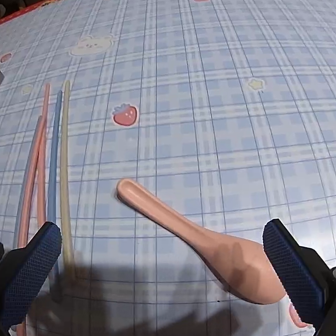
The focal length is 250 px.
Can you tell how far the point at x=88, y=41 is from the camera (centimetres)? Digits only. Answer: 31.3
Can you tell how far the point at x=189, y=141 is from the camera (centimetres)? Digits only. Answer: 21.5
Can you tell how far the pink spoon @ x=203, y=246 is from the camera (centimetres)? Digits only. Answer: 16.6
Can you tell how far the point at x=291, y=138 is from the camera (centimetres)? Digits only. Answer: 20.0
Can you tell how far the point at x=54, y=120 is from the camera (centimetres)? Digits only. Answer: 25.1
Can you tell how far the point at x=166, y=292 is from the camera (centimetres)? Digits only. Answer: 16.3
